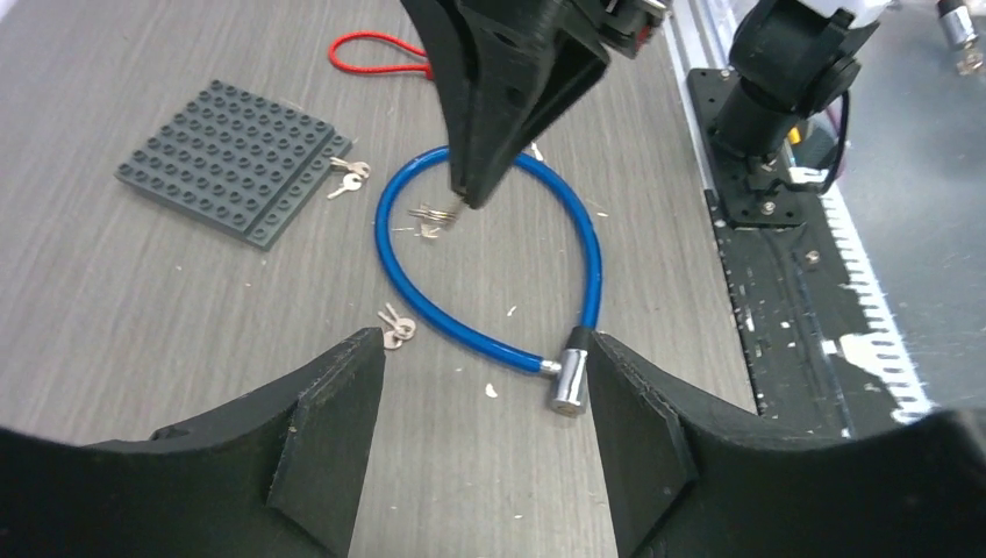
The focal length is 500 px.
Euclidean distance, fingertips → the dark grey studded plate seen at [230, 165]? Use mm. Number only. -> 361
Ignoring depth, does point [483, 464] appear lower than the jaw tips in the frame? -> yes
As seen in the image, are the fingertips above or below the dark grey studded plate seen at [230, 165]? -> below
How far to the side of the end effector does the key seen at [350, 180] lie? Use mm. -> left by 120
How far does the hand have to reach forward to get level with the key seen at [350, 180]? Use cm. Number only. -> 26.6
